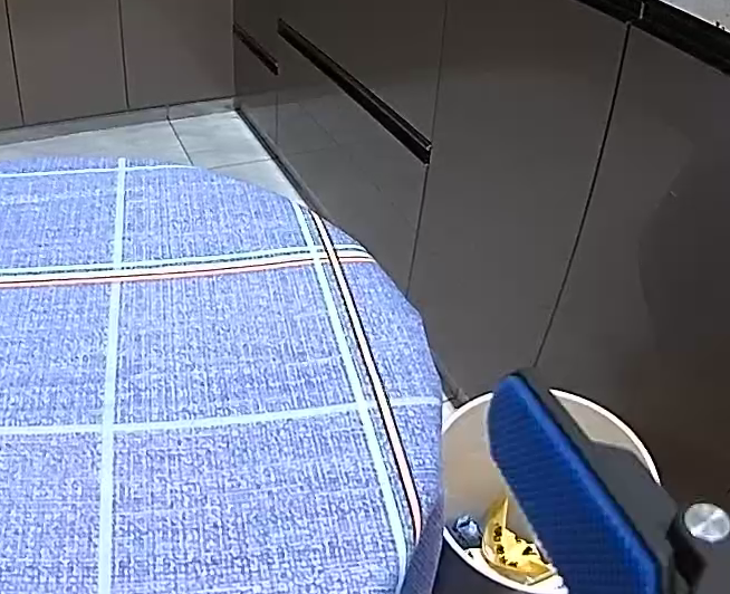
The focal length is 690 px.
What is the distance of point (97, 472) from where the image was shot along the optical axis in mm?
362

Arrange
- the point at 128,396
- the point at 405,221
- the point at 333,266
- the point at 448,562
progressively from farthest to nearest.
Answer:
the point at 405,221 > the point at 333,266 > the point at 448,562 > the point at 128,396

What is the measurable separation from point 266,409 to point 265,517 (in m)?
0.079

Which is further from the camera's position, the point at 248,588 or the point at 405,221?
the point at 405,221

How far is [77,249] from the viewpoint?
0.517 meters

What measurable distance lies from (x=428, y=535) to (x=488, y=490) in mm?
292

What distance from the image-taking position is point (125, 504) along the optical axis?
0.350 metres

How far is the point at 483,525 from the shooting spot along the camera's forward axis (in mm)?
668

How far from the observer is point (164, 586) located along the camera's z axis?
0.315 metres

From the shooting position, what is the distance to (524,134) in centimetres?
84.8

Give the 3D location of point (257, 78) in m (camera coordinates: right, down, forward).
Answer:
(-0.279, -0.579, 1.749)

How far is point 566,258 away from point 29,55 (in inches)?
59.05

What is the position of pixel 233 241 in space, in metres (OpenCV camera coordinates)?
(-0.105, -0.044, 0.545)

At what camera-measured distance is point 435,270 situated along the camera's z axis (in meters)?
1.144

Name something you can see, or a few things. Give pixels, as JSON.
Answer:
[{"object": "white bin", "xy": [505, 558]}]

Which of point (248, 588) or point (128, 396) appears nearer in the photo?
point (248, 588)

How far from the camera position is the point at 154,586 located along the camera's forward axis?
314 millimetres

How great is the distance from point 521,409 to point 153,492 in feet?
0.972
